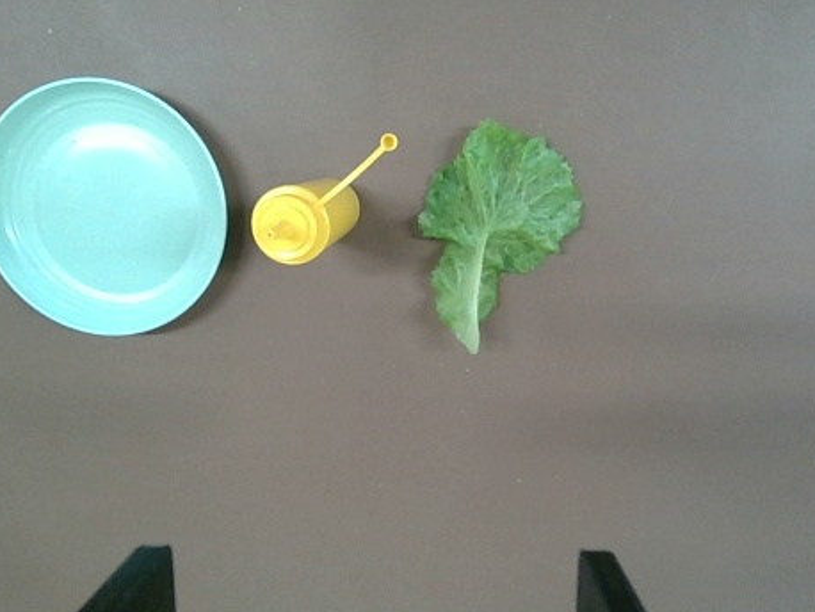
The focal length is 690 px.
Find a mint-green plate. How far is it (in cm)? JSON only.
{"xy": [100, 207], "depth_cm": 54.9}
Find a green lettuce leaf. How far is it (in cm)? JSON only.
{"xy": [495, 216], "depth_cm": 52.6}
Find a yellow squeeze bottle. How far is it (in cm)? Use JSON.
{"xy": [303, 221], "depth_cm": 39.9}
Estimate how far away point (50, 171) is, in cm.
54.2
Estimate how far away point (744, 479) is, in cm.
59.0
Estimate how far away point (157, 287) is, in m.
0.562
